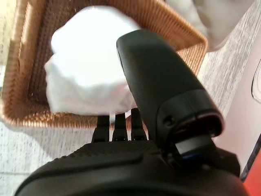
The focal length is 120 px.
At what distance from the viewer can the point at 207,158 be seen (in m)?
0.049

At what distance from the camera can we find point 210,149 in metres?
0.048

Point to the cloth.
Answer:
(86, 77)
